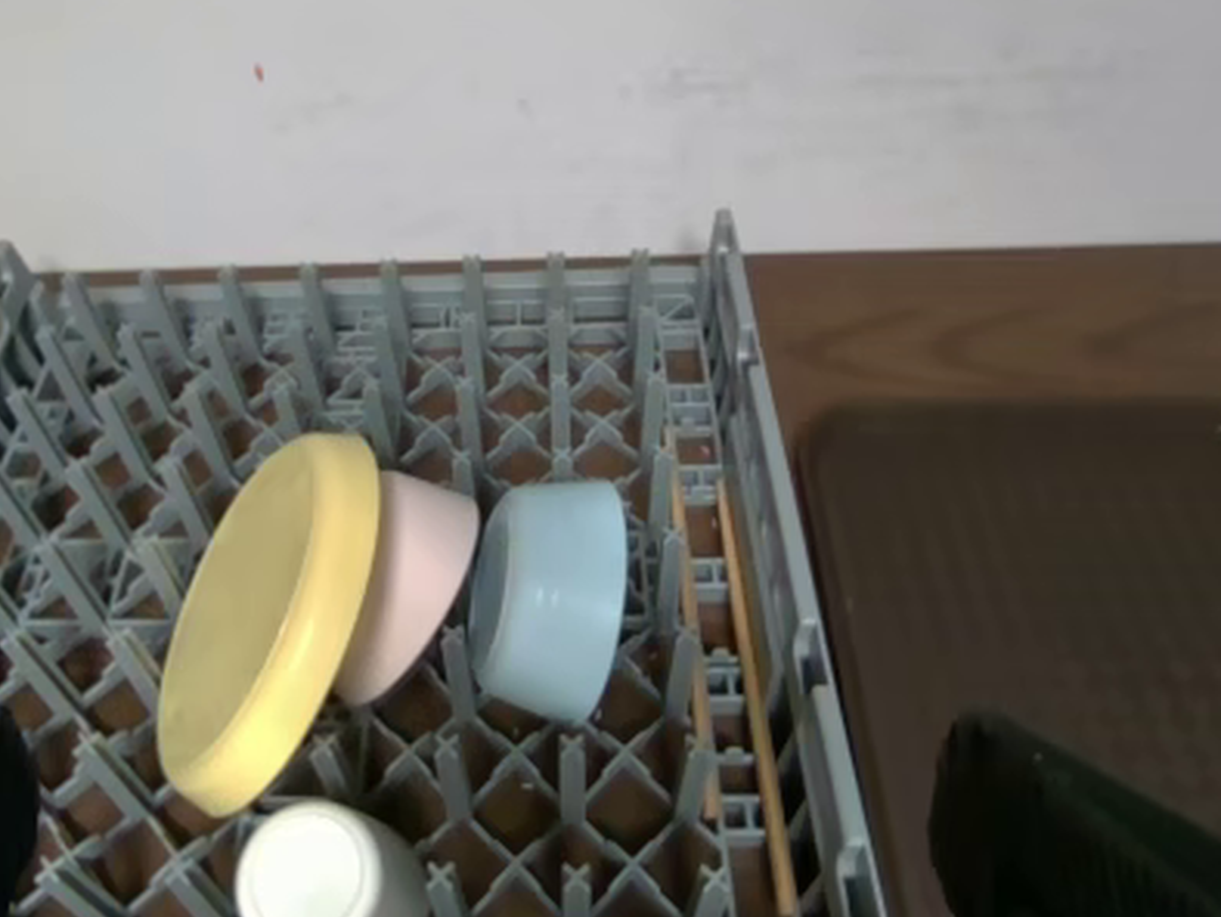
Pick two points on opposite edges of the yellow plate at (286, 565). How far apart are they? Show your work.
Actual size ≈ 16.5 cm
Opposite edges: (199, 802), (336, 437)
Apparent size = √((336 - 199)² + (802 - 437)²) = 390 px
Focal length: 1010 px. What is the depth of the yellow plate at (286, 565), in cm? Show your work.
Distance = focal length · actual size / apparent size = 1010 · 16.5 / 390 = 42.7 cm
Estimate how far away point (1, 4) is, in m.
0.649
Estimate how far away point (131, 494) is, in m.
0.637
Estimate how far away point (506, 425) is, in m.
0.639
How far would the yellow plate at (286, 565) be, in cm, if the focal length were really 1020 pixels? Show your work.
Distance = focal length · actual size / apparent size = 1020 · 16.5 / 390 = 43.2 cm
